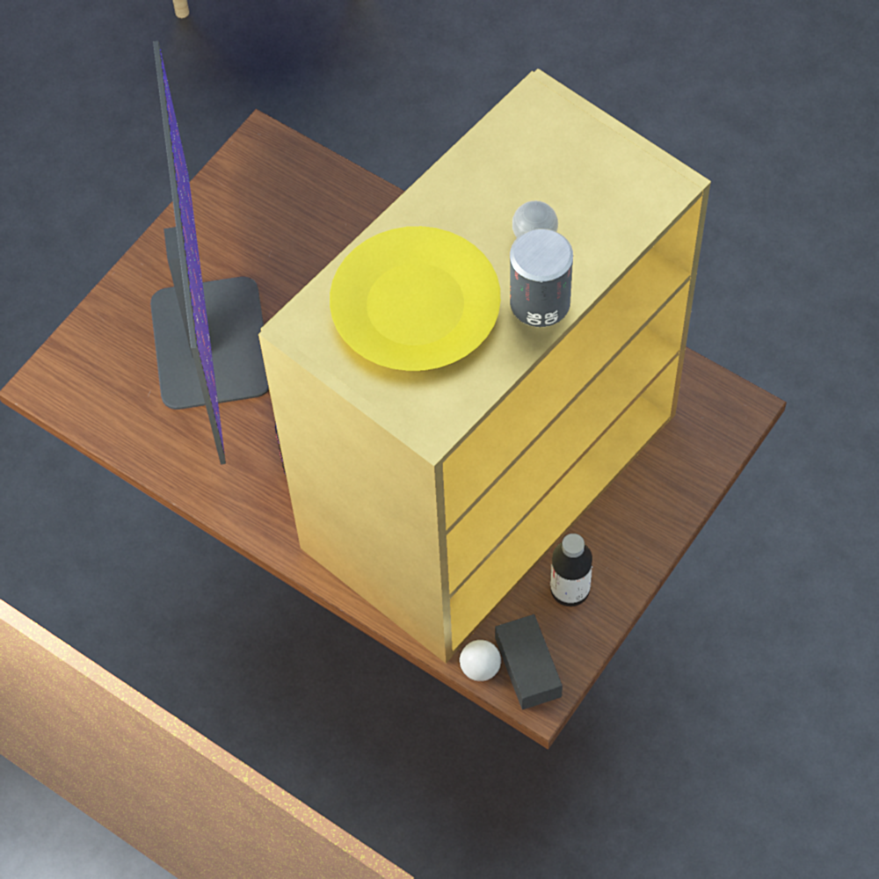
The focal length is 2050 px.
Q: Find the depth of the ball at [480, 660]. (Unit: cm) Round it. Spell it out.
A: Two hundred eighty-five centimetres.
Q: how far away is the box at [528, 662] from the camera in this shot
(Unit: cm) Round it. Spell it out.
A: Two hundred eighty-six centimetres.
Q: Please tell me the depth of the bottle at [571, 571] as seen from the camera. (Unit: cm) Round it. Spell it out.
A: Two hundred eighty-five centimetres.
